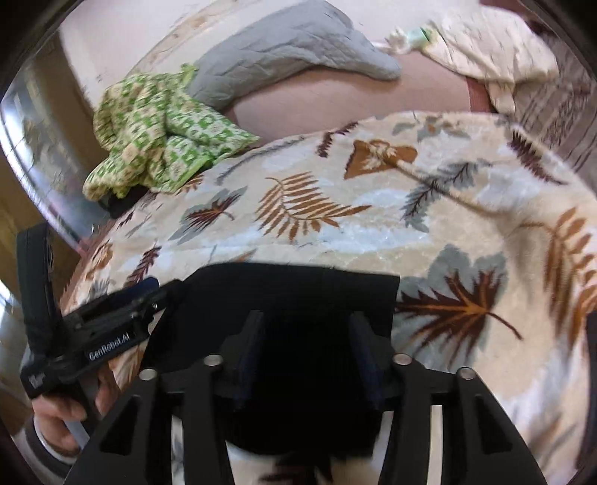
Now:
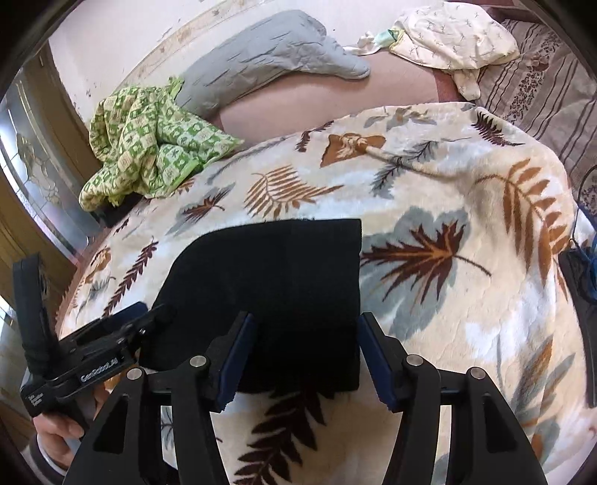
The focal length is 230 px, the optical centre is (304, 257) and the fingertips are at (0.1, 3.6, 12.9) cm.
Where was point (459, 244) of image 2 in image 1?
[494, 299]
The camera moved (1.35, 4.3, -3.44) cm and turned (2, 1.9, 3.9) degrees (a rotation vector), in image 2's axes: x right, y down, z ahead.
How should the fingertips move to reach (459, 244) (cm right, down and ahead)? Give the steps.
In image 1: (494, 299)
Lens distortion: too large to triangulate
Depth ≈ 18.4 cm
Right of the camera ≈ 14.8 cm
Down from the camera ≈ -1.2 cm
Offset = (right, down, depth) − fingertips = (14.8, -1.2, 18.4) − (0.1, 3.6, 12.9) = (14.7, -4.8, 5.5) cm
Would the fingertips close on that exact spot? no
